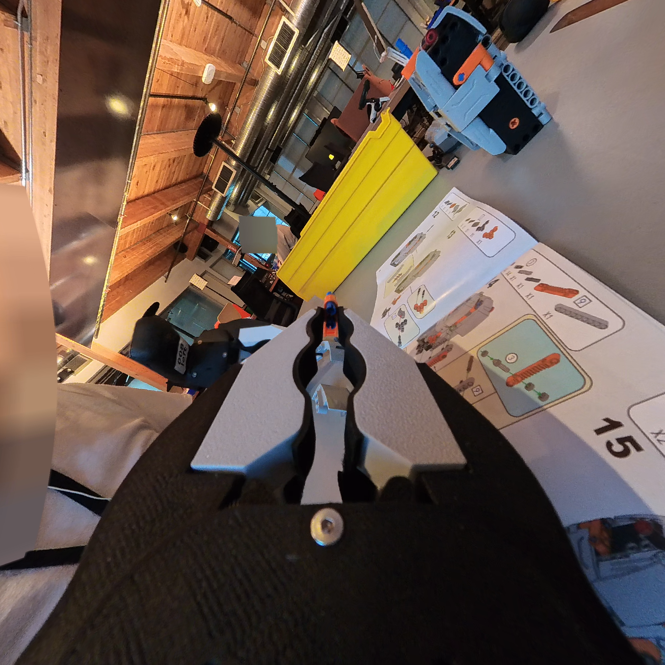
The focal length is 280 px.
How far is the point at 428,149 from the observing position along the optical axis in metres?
0.509

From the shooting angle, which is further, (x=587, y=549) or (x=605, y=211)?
(x=605, y=211)

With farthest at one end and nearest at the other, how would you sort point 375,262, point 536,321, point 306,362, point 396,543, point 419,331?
point 375,262
point 419,331
point 536,321
point 306,362
point 396,543

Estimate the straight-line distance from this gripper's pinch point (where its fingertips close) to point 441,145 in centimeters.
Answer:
35.2

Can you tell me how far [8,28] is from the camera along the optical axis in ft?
6.810

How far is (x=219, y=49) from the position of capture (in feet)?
15.231

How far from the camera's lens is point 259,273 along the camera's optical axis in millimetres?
4917

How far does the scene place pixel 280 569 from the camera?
45 millimetres

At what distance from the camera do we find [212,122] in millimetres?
2438

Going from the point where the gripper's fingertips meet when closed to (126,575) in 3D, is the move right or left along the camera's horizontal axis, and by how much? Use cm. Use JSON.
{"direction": "left", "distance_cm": 3.1}

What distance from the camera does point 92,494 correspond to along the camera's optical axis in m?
0.315

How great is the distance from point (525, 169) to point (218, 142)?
10.046 feet

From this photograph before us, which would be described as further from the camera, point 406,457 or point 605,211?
point 605,211

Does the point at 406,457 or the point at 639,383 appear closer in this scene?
the point at 406,457

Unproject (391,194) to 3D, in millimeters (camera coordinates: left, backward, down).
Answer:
(-84, -396, -196)

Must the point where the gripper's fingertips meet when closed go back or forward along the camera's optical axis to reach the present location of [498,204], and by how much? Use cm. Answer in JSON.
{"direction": "forward", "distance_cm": 6.2}

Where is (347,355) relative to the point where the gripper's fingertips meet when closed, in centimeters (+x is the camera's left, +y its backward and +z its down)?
(-0.7, 4.5, 2.2)

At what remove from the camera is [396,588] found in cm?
4.3

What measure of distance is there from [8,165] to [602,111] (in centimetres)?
434.5

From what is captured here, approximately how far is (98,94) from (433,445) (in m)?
3.551

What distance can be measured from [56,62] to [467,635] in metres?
3.713

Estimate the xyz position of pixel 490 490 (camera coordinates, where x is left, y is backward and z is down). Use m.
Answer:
(-0.034, -0.059, 0.034)

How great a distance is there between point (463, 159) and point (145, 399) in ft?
1.884

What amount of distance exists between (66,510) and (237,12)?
6.933 m

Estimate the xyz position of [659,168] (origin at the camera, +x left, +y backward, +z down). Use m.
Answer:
(-0.145, -0.123, -0.073)

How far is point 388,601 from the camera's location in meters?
0.042

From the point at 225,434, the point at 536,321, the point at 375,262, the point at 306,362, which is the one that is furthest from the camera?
the point at 375,262
